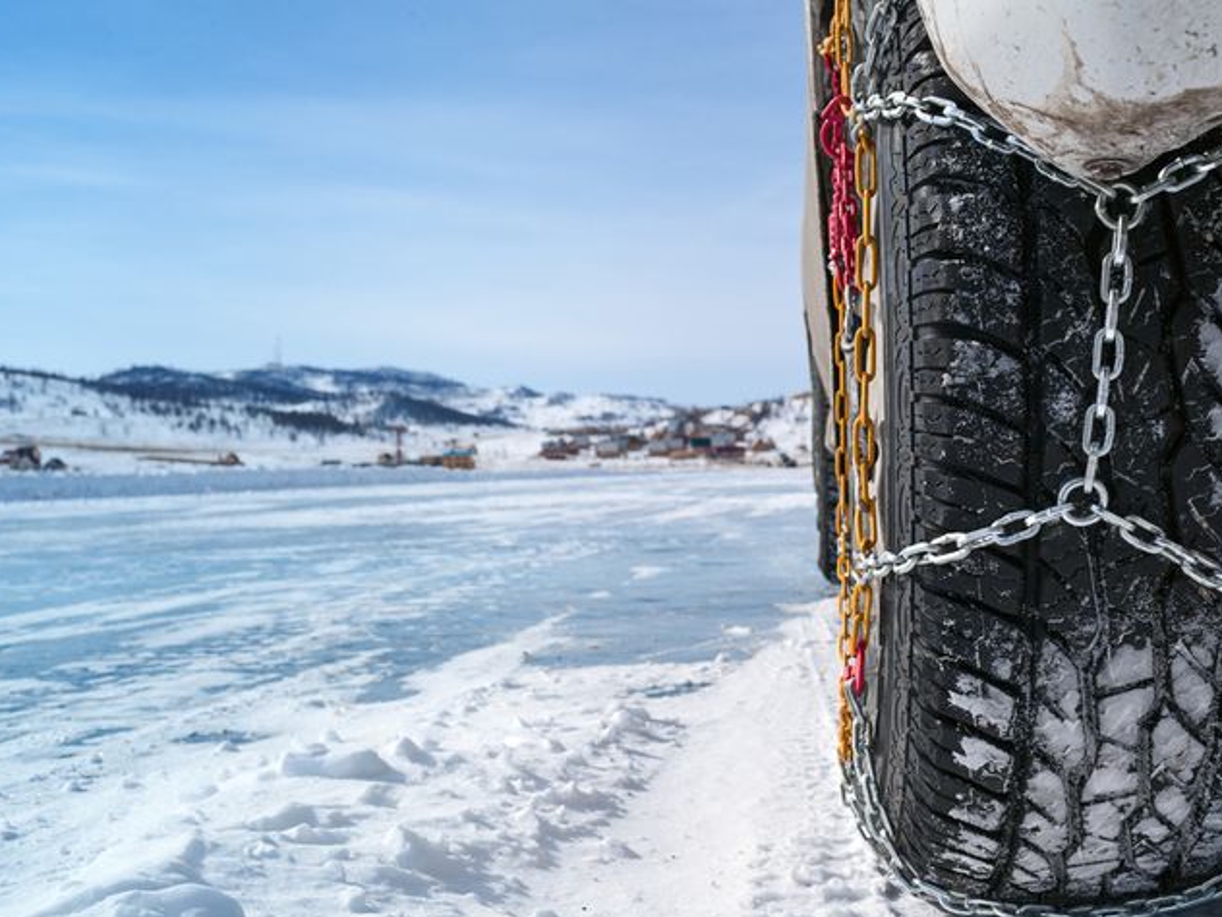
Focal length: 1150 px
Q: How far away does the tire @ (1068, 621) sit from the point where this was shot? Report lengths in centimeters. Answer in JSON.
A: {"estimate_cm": 63}
